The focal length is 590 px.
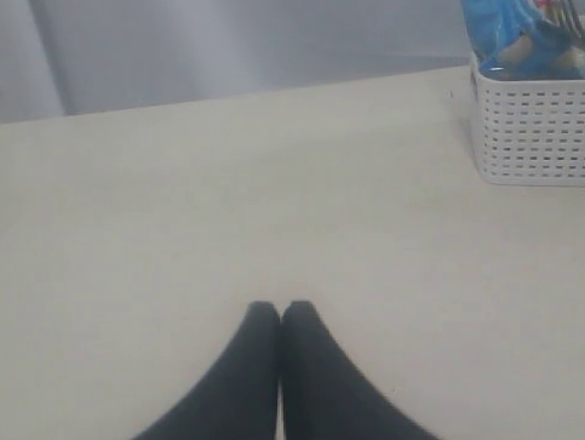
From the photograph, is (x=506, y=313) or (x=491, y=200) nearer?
(x=506, y=313)

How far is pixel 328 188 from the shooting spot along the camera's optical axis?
21.03 inches

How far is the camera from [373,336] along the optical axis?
39.0 cm

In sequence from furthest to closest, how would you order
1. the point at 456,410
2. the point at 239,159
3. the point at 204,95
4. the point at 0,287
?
1. the point at 204,95
2. the point at 239,159
3. the point at 0,287
4. the point at 456,410

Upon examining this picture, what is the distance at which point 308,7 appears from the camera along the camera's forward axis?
2.400 feet

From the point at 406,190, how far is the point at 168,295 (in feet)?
0.726

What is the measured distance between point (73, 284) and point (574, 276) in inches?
14.35

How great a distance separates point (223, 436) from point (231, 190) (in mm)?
482

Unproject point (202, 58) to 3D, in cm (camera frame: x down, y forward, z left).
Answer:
(-20.3, 74.5, 11.3)

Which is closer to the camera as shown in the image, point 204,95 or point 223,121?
point 223,121

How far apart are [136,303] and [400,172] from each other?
260mm

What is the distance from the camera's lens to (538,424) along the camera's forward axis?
33.0cm

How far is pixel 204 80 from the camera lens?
2.506 feet

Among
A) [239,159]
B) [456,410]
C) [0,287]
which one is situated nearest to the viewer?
[456,410]

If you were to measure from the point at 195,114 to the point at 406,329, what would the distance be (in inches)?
15.69

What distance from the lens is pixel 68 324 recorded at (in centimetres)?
42.5

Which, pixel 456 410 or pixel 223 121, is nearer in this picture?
pixel 456 410

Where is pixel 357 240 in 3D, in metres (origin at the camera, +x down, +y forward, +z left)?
(0.016, 0.470, -0.051)

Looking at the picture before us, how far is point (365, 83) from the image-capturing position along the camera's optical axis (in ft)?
2.346

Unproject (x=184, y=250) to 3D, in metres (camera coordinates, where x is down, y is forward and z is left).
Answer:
(0.024, 0.480, 0.087)

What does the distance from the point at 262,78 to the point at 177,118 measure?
0.152 metres

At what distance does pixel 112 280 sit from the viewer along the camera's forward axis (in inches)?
18.05

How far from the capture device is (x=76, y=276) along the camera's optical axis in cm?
46.6
